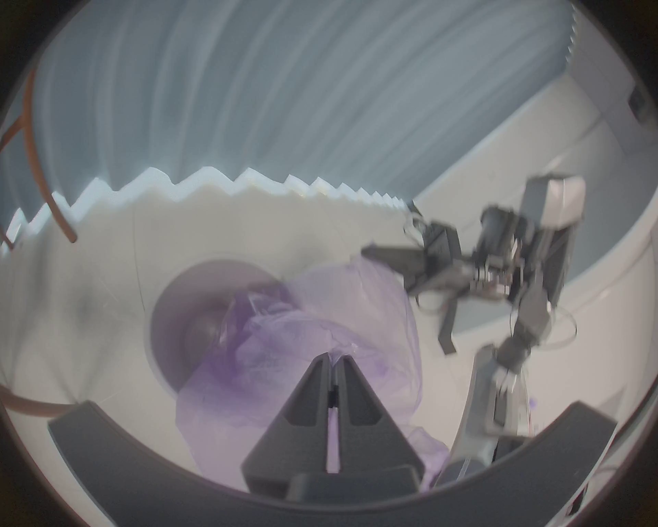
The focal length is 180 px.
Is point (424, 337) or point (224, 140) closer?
point (224, 140)

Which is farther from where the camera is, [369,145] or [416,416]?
[369,145]

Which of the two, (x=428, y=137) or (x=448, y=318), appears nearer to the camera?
(x=428, y=137)

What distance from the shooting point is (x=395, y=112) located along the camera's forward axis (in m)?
0.648

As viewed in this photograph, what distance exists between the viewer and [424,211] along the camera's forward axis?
182.7 cm

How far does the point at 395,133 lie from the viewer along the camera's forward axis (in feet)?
2.553

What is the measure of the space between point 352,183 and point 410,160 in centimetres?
46.5

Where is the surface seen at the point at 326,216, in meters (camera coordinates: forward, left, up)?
(0.865, 0.015, 0.234)

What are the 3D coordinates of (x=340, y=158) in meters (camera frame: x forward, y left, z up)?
(0.850, -0.062, 0.551)

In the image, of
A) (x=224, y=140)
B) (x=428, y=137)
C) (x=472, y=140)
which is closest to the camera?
(x=224, y=140)

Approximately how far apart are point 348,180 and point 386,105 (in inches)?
18.74

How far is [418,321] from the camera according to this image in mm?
924

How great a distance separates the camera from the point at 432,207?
1763 mm

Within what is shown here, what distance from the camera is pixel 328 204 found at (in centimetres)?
93.5

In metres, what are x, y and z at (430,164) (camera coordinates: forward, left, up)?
(1.227, -0.834, 0.822)

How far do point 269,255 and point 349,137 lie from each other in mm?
593

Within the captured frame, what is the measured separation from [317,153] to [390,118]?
40.3cm

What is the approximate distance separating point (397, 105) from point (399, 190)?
2.887 feet

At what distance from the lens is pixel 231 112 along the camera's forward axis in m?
0.398

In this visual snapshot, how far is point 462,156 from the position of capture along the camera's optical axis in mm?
1339

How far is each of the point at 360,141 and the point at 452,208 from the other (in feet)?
4.762

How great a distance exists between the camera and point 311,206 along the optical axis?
837 mm

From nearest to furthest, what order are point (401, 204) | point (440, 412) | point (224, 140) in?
point (224, 140) < point (440, 412) < point (401, 204)
